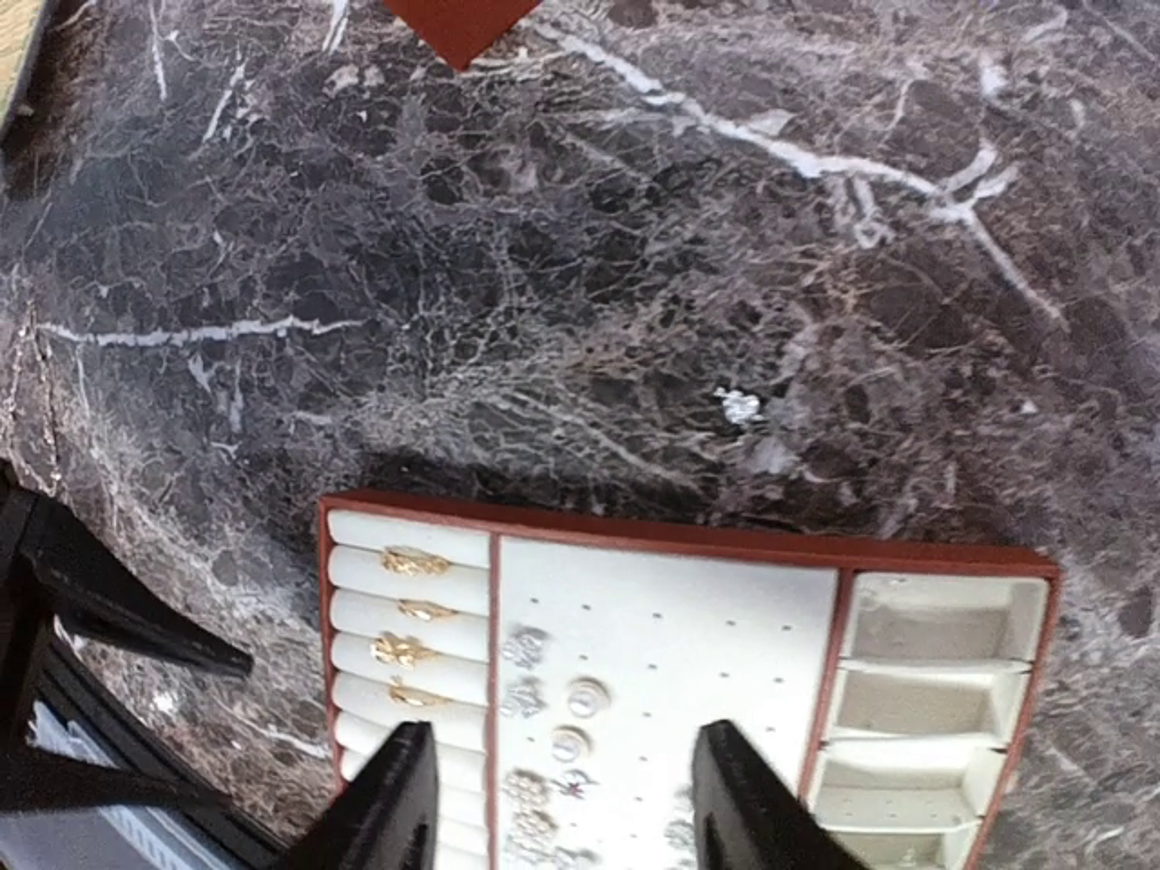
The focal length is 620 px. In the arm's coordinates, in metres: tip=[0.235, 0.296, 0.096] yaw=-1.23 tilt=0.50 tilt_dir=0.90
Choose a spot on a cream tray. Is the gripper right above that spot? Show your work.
Cream tray: at (566, 647)
Going straight down, the gripper lands at: (634, 631)
Offset right in the image ≈ -0.019 m
Offset up in the image ≈ -0.006 m
Image right, in the arm's axes = (cos(yaw), sin(yaw)) = (cos(-1.23), sin(-1.23)) = (0.334, -0.942)
Image up, in the arm's axes = (-sin(yaw), cos(yaw)) = (0.942, 0.334)
Move = offset right · image right + offset up · image up = -0.019 · (0.334, -0.942) + (-0.006) · (0.942, 0.334) = (-0.012, 0.016) m
Target = tip + move = (0.235, 0.296) + (-0.012, 0.016) = (0.223, 0.312) m
Distance to move = √((-0.012)² + 0.016²) = 0.02000 m
Lined up (within 0.02 m)? 0.02000 ≥ 0.02, so no
